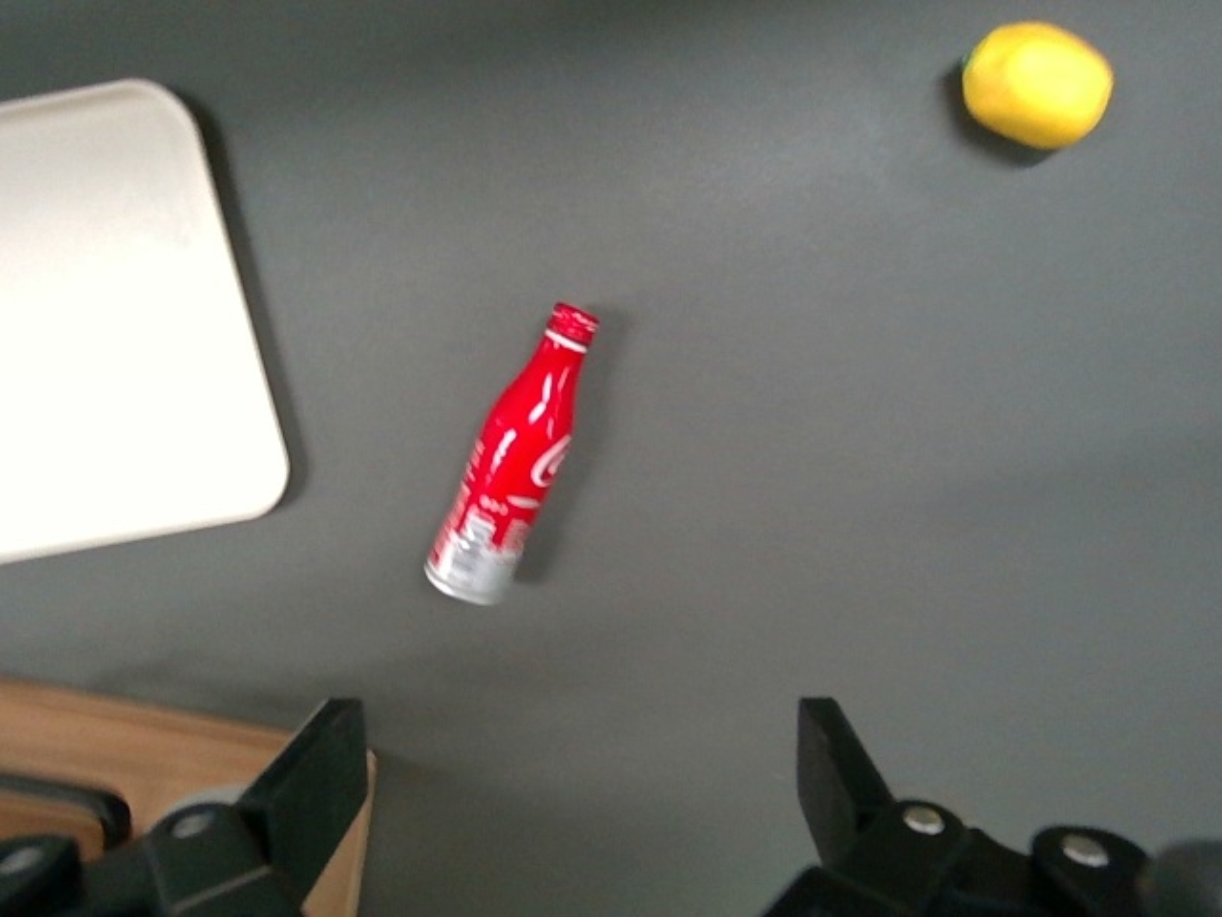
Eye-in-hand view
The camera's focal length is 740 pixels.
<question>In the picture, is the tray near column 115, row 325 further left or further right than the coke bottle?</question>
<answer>left</answer>
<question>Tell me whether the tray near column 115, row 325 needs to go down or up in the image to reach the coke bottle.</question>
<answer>down</answer>
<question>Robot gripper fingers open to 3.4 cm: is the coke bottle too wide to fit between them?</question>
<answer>yep</answer>
